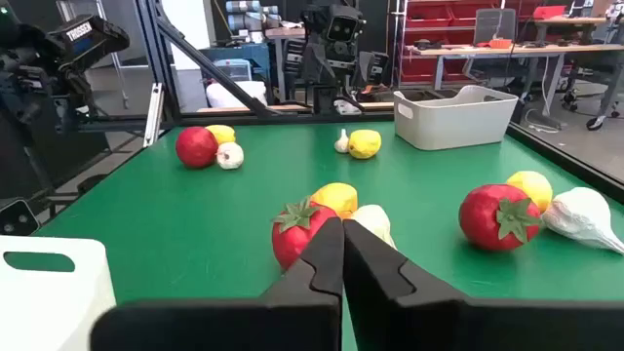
- To centre the red fruit located at x=499, y=213 in the shot, which way should the camera pan, right or left? Return JSON.
- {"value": "right"}
- If the two were slid sideways, each keeping its distance from the camera, until they overlapped in the picture, which of the lemon located at x=365, y=139 or the red fruit located at x=499, y=213 would be on top? Return JSON.
- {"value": "the red fruit"}
- Turned a quarter turn counterclockwise, would the red fruit located at x=499, y=213 sit above the lemon located at x=365, y=139 in the picture? Return JSON.
- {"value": "yes"}
- Which side of the garlic bulb located at x=577, y=214, right or left from the camera's view, is farther from the lemon located at x=365, y=139 for a hand to reach in? Return JSON.
- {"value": "right"}
- In a camera frame with z pointing forward, is the z-offset from the garlic bulb located at x=577, y=214 to the lemon located at x=365, y=139 positive or negative? Return JSON.
- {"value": "positive"}
